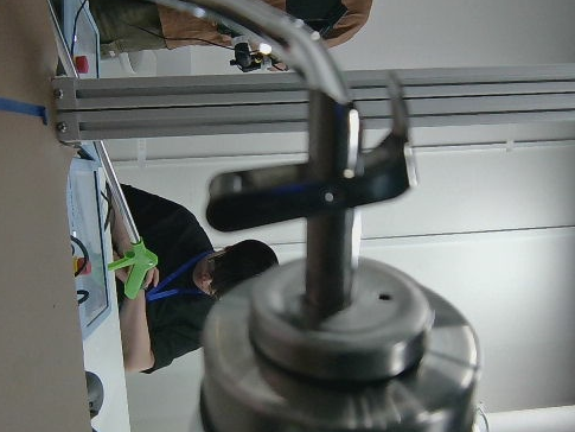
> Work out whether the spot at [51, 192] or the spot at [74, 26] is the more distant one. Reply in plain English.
Depth comparison of the spot at [51, 192] and the spot at [74, 26]: the farther is the spot at [74, 26].
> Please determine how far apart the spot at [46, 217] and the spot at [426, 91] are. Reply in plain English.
The spot at [46, 217] and the spot at [426, 91] are 40.5 centimetres apart.
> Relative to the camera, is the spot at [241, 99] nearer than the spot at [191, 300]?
Yes
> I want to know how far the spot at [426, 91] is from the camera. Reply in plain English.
The distance between the lens and the spot at [426, 91] is 58.9 centimetres.
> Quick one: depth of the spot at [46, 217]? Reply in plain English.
Seen from the camera, the spot at [46, 217] lies at a depth of 51.6 centimetres.
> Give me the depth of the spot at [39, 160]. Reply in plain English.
The distance from the camera to the spot at [39, 160] comes out to 50.0 centimetres.
